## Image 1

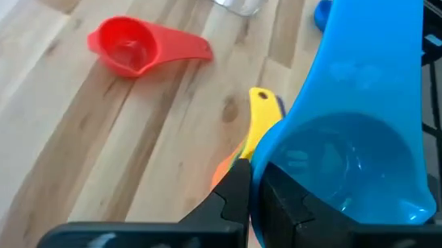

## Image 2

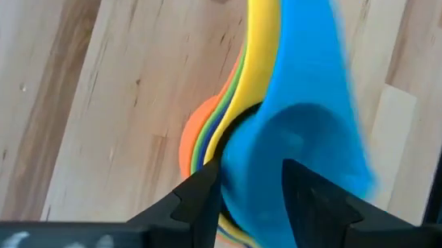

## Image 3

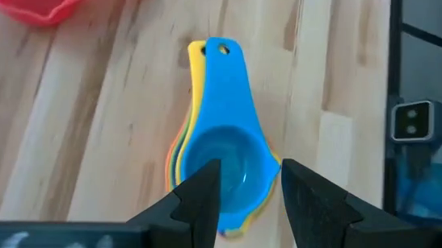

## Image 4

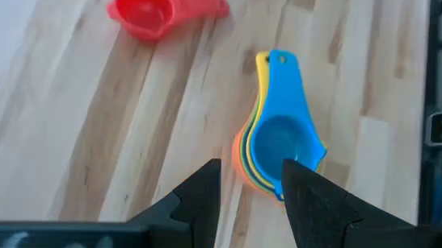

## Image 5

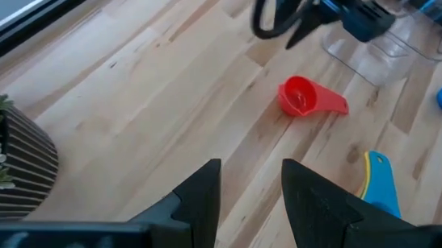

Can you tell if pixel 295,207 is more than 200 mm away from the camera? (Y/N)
N.
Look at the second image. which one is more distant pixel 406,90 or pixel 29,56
Pixel 406,90.
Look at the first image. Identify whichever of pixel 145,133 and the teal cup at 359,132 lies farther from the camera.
Pixel 145,133.
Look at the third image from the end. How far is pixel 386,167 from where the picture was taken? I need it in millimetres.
~303 mm.
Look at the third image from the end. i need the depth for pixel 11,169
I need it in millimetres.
~201 mm.
